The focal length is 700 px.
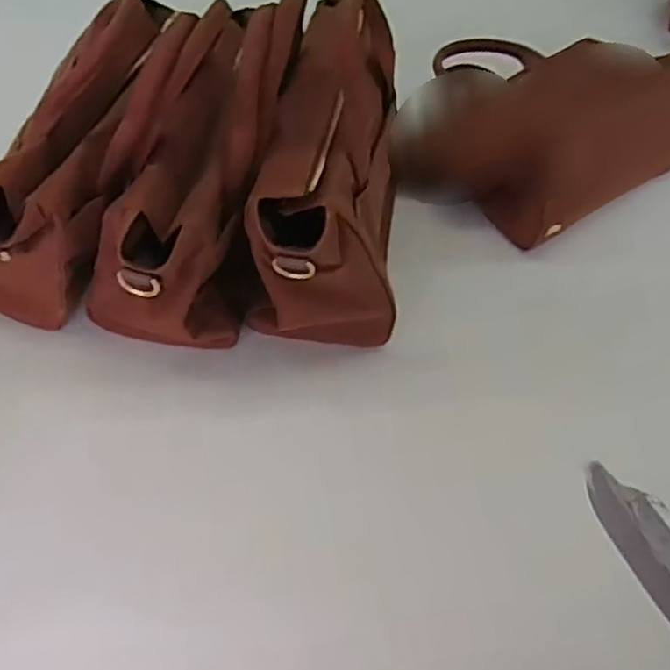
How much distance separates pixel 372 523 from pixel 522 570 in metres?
0.105

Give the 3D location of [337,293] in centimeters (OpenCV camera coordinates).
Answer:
(0.1, -3.0, 50.2)

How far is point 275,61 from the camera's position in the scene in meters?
0.461

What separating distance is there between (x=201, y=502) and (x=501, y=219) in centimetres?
39.2

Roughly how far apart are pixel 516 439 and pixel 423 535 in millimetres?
95

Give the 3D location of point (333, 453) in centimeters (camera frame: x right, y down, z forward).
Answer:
(-0.1, 8.9, 53.2)

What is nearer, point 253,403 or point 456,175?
point 253,403

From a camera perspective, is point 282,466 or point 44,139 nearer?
point 44,139

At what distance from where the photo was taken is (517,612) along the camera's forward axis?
483mm

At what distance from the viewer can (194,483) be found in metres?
0.510

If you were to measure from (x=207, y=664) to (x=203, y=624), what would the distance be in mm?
24

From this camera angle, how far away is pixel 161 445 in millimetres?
514

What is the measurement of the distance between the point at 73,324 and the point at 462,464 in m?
0.331

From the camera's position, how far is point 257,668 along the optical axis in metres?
0.481

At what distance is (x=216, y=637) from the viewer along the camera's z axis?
482 mm

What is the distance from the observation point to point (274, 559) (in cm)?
50.8

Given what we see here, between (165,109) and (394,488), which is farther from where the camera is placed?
(394,488)

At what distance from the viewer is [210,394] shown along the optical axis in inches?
21.63

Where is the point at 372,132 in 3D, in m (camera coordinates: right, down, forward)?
(0.028, -0.152, 0.521)

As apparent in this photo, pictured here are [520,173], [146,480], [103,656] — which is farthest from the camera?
[520,173]

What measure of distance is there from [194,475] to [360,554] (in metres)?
0.133

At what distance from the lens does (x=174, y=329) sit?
51.7 centimetres

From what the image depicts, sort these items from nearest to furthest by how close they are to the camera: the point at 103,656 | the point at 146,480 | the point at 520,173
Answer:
the point at 103,656 → the point at 146,480 → the point at 520,173
